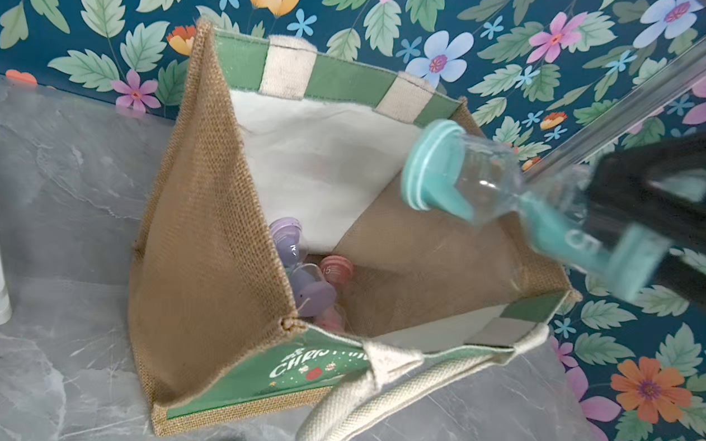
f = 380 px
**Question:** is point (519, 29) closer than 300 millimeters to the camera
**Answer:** Nope.

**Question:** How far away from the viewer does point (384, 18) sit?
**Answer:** Around 499 millimeters.

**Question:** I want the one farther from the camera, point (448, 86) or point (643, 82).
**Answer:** That would be point (643, 82).

